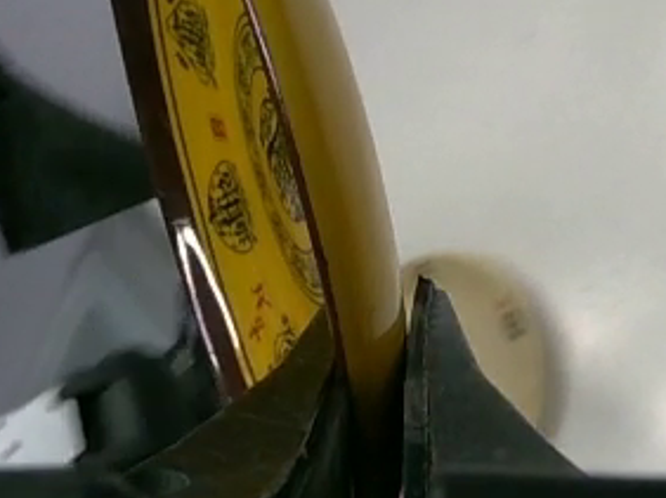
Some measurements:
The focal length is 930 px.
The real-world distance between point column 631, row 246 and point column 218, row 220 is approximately 33.9 centimeters.
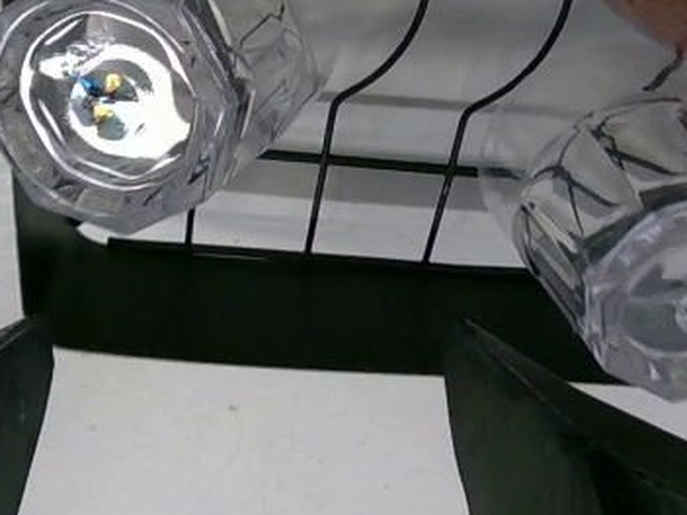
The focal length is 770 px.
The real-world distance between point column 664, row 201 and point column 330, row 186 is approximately 10.5 centimeters.
